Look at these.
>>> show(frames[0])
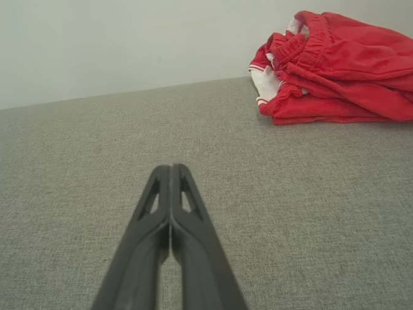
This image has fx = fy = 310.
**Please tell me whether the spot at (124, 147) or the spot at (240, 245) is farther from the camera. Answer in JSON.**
{"estimate": "spot at (124, 147)"}

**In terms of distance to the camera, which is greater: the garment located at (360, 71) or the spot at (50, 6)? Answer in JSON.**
{"estimate": "spot at (50, 6)"}

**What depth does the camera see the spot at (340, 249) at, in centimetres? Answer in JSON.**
{"estimate_cm": 19.0}

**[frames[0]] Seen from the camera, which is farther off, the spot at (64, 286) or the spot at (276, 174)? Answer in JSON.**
{"estimate": "spot at (276, 174)"}

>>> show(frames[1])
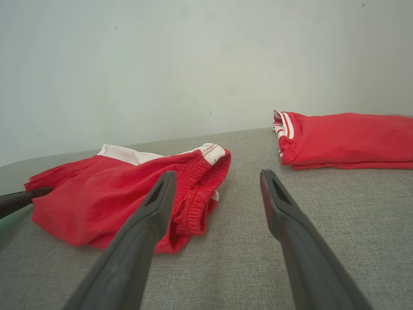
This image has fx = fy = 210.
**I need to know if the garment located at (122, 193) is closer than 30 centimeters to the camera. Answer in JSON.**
{"estimate": true}

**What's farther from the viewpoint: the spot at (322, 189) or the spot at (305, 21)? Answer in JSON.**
{"estimate": "spot at (305, 21)"}

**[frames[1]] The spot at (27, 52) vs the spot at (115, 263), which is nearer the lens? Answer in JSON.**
{"estimate": "spot at (115, 263)"}

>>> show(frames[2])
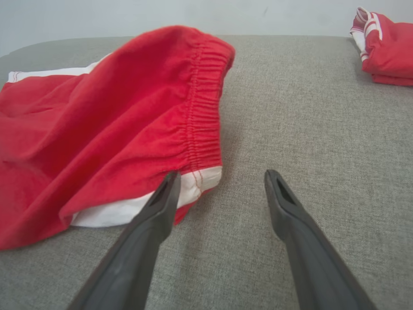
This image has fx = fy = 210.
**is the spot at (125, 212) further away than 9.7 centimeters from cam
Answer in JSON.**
{"estimate": true}

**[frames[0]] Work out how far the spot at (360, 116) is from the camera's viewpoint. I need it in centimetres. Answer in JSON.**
{"estimate_cm": 29.5}

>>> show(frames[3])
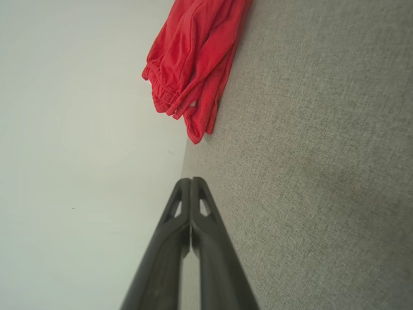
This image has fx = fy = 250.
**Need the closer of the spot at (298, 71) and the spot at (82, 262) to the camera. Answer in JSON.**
{"estimate": "spot at (298, 71)"}

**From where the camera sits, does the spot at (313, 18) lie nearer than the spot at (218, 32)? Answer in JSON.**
{"estimate": true}

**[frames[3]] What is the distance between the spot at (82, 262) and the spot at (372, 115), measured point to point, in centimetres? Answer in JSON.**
{"estimate_cm": 75.4}

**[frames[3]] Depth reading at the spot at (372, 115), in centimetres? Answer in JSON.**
{"estimate_cm": 12.5}

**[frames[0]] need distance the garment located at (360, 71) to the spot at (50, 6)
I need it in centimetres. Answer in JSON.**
{"estimate_cm": 52.4}

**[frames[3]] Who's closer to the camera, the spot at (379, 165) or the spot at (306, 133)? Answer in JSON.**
{"estimate": "spot at (379, 165)"}

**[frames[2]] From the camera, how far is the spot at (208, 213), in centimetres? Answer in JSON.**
{"estimate_cm": 13.3}

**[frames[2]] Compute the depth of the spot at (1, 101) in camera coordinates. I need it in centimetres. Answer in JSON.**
{"estimate_cm": 24.7}

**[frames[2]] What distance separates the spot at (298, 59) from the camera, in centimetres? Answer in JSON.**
{"estimate_cm": 24.5}

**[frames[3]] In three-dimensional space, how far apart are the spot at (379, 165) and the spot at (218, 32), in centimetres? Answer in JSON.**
{"estimate_cm": 20.6}

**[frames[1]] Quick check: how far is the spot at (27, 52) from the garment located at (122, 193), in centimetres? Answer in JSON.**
{"estimate_cm": 60.2}

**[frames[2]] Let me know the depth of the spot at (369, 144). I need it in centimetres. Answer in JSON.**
{"estimate_cm": 14.2}

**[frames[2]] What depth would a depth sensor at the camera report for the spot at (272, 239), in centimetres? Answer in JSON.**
{"estimate_cm": 11.5}

